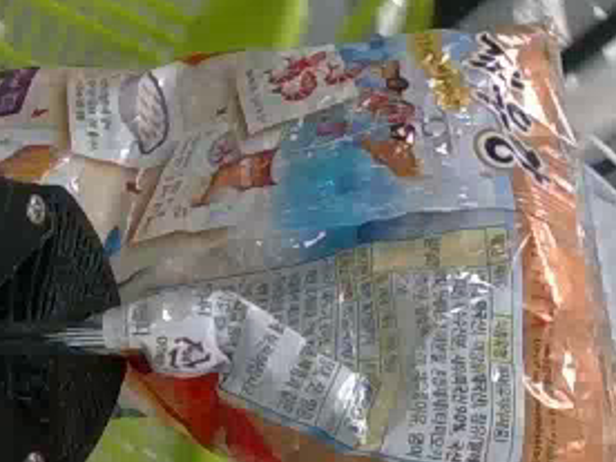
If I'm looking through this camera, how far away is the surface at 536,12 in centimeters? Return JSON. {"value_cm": 380.7}
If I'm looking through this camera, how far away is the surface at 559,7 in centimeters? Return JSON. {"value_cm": 400.7}
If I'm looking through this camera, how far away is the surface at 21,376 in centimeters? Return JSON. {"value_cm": 14.6}
